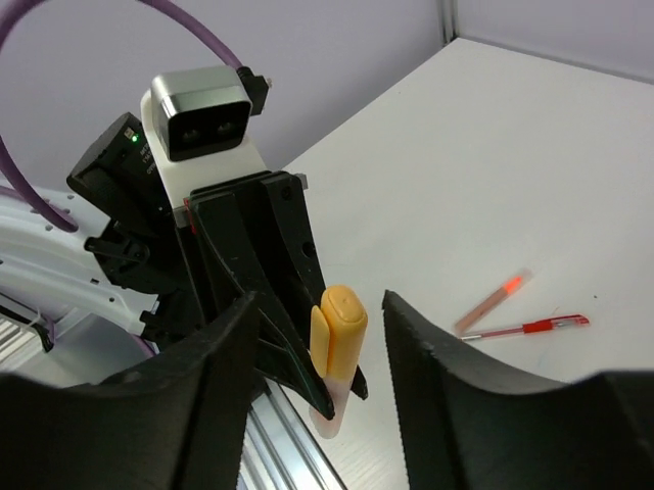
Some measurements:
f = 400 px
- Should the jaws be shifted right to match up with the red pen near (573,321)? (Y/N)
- Y
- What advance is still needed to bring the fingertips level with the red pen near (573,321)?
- 0.135 m.
